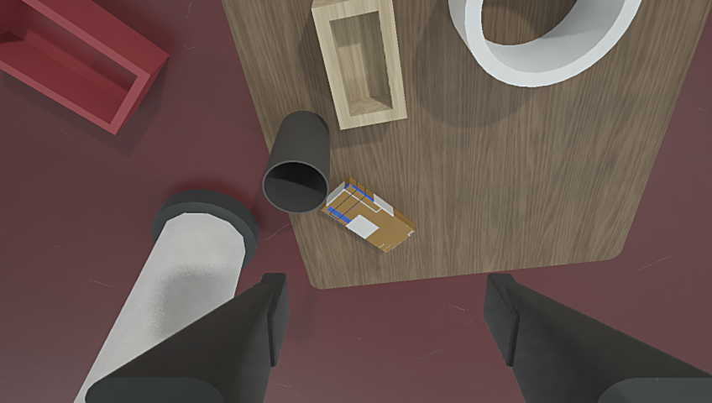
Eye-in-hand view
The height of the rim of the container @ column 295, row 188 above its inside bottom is 7 centimetres.
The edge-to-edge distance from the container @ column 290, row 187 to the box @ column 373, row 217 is 3 centimetres.
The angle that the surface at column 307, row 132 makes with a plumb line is 2°.
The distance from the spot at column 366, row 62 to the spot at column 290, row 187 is 10 centimetres.
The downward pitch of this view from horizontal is 51°.
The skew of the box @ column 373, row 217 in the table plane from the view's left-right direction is 42°.
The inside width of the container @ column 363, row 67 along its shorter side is 3 centimetres.
